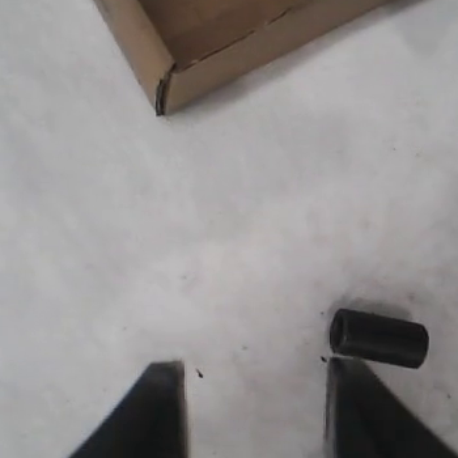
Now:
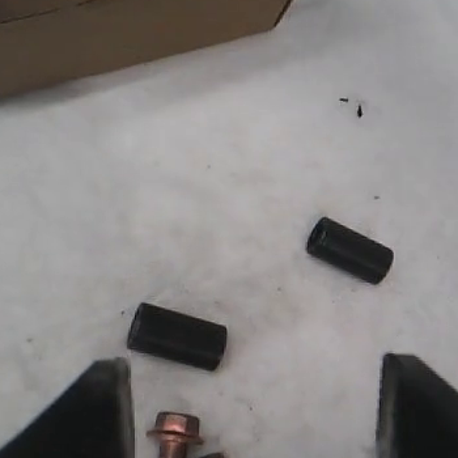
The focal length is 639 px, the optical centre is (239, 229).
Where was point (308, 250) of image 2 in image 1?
out of view
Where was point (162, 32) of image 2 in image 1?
[346, 10]
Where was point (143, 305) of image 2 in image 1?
[345, 311]
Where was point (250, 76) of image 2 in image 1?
[433, 33]
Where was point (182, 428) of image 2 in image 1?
hidden
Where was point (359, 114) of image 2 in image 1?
out of view
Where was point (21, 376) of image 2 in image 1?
[241, 381]
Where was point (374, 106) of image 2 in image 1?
out of view
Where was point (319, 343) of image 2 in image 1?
out of view
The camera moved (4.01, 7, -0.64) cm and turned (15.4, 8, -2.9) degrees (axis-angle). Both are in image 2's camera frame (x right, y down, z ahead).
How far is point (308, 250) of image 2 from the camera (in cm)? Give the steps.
In image 1: out of view, so can't triangulate
Depth ≈ 28.0 cm
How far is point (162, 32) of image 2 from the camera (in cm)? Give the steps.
In image 1: (346, 10)
Lens distortion: small
Without the rotation = (346, 10) rotated by (-15.4, -8, 2.9) degrees = (258, 195)
Shift in y = 195 - 32 = 163 px
Pixels from centre = 195 - 229 = -34 px
Depth = (focal length × move down - pixels from centre × move ahead) / shift = (639 × 7 - (-34) × (-0.64)) / 163 = (4473 - 21.76) / 163 = 4451.24 / 163 = 27.3 cm
